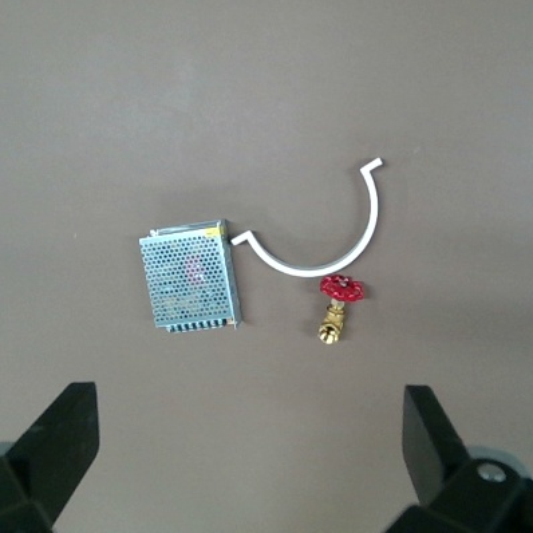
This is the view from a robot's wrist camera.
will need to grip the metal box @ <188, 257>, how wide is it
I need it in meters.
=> About 0.104m.
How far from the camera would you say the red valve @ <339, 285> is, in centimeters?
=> Approximately 59.8cm.
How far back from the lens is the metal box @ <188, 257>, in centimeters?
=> Looks like 61.0cm.
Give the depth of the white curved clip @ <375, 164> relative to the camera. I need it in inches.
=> The depth is 23.3in.
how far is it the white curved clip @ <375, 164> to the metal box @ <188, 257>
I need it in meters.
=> Looks like 0.243m.
